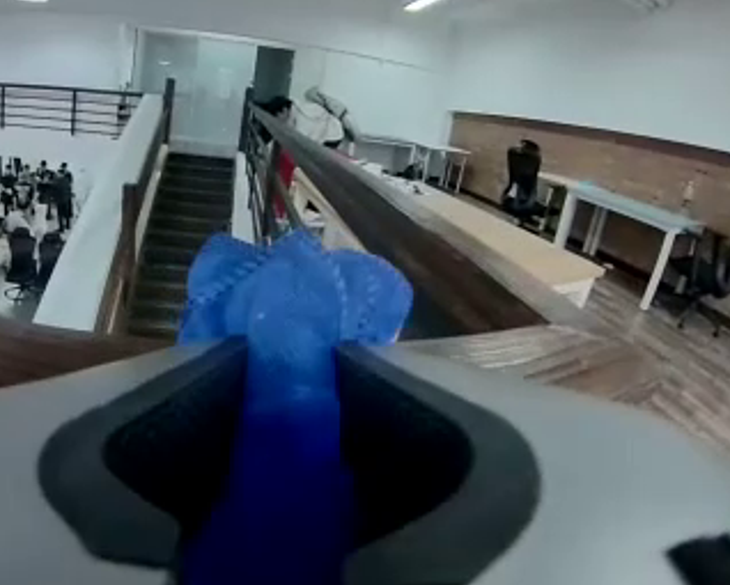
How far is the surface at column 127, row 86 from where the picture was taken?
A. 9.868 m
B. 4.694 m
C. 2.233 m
B
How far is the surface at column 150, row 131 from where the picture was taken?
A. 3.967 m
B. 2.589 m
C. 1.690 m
A
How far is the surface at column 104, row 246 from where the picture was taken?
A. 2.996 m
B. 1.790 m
A
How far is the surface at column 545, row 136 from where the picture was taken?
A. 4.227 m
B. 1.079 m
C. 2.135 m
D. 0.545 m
A
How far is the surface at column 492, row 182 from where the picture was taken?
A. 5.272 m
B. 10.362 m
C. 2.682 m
A
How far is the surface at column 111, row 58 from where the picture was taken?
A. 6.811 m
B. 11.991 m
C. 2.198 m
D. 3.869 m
D
